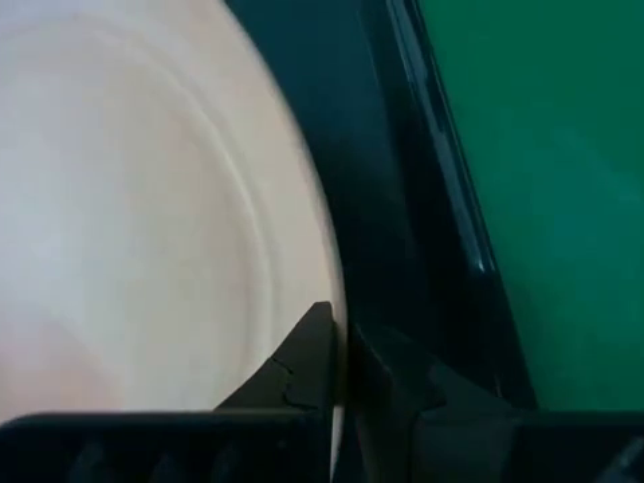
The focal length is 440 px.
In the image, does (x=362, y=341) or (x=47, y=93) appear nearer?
(x=362, y=341)

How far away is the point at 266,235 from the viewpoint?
12.5cm

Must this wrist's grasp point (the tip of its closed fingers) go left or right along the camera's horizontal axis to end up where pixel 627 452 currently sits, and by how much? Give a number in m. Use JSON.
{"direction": "right", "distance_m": 0.020}

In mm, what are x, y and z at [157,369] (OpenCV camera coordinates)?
(-55, 43, 142)

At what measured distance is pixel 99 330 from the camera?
14.8 cm

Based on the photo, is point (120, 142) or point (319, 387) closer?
point (319, 387)

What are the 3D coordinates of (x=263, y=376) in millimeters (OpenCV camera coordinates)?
(-9, 21, 66)

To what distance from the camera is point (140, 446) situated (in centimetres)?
3.3

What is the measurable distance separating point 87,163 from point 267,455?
13.7cm

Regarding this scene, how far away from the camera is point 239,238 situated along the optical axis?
0.129 m

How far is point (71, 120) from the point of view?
0.458 feet

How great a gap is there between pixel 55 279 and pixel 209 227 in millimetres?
68

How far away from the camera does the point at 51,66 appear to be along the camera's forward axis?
0.447 ft

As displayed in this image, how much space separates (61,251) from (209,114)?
0.253 ft

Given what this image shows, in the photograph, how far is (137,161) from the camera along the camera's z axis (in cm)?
13.7

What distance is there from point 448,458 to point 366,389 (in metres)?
0.033

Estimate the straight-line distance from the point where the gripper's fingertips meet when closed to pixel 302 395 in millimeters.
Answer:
50

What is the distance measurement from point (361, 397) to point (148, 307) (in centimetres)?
8.8

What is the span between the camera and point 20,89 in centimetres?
14.2

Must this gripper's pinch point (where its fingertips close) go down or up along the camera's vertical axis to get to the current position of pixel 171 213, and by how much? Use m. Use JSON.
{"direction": "up", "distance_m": 0.029}

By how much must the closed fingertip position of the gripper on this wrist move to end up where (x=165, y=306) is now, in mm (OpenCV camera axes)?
(-56, 1, 31)

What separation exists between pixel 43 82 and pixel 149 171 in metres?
0.048

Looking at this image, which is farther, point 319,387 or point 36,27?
point 36,27

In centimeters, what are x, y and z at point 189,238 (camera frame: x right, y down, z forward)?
(-4.2, -0.1, 13.5)

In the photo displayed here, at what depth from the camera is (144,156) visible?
13.6 cm
